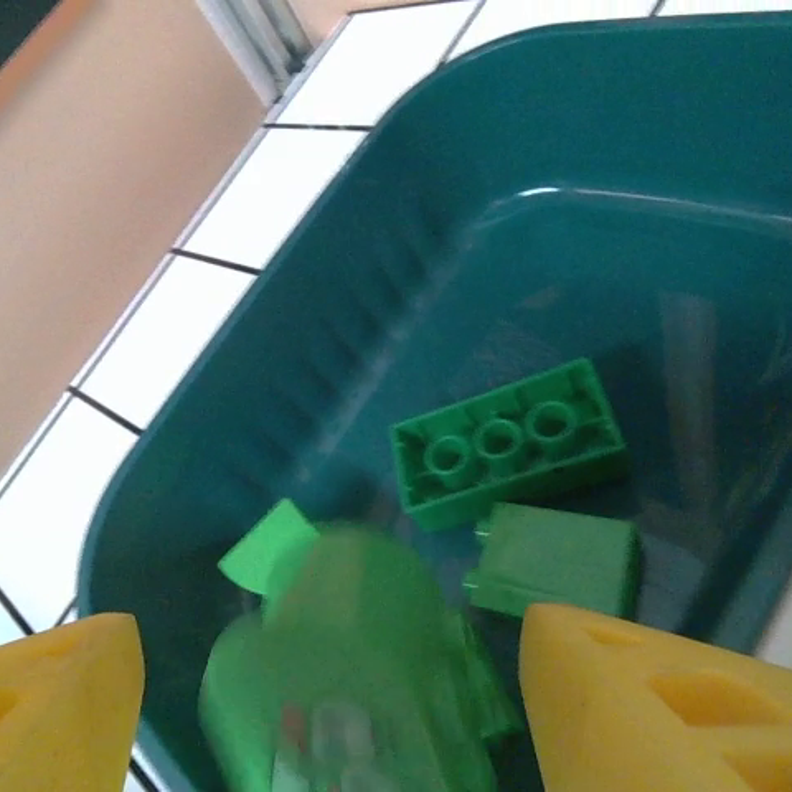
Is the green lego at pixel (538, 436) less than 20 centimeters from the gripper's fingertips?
Yes.
